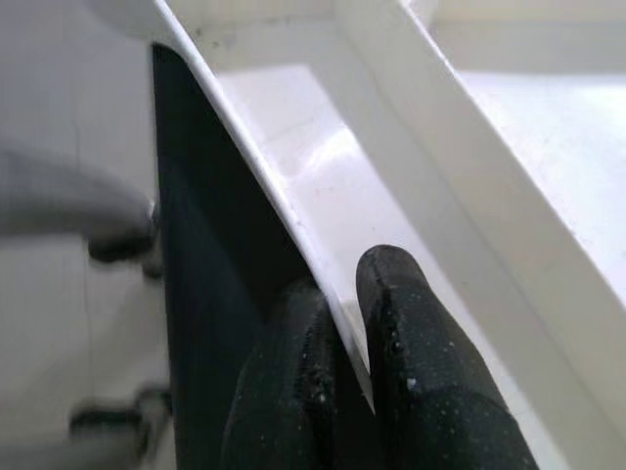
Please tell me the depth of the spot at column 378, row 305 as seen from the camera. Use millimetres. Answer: 74 mm.
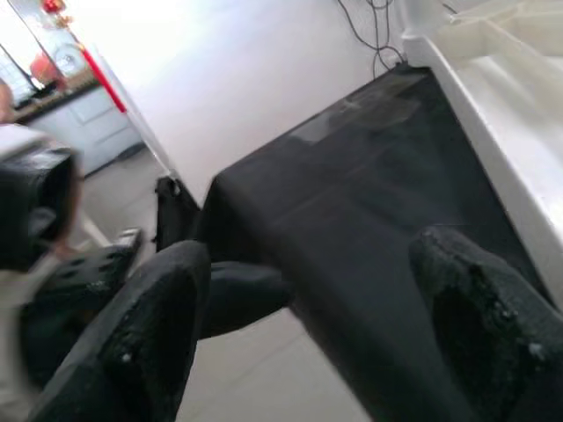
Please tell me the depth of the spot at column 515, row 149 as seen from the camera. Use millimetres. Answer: 223 mm.
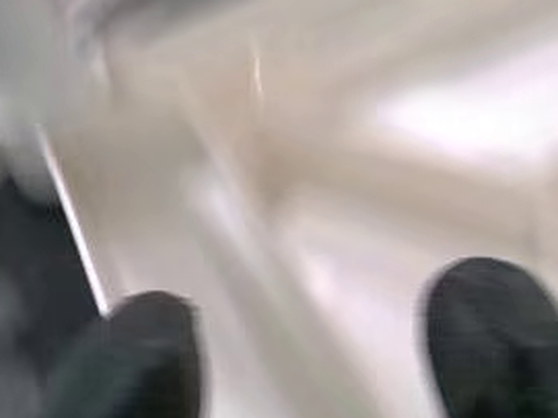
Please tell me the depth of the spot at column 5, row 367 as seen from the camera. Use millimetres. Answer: 251 mm.
